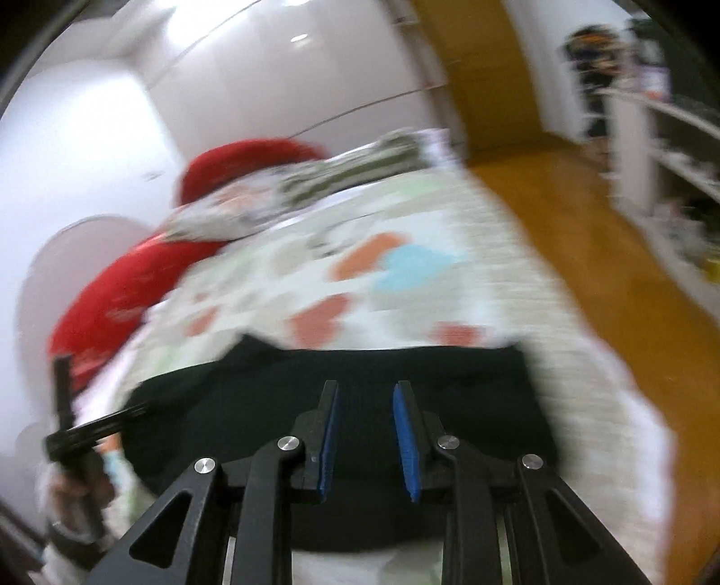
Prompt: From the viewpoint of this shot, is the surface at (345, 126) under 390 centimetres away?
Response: Yes.

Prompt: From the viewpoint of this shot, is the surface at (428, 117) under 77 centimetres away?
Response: No.

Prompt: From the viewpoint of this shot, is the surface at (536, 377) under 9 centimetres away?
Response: No.

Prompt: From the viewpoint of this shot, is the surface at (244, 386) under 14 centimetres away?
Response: No.

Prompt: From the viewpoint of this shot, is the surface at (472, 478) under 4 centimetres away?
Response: No.

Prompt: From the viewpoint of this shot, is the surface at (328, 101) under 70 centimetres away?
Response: No.

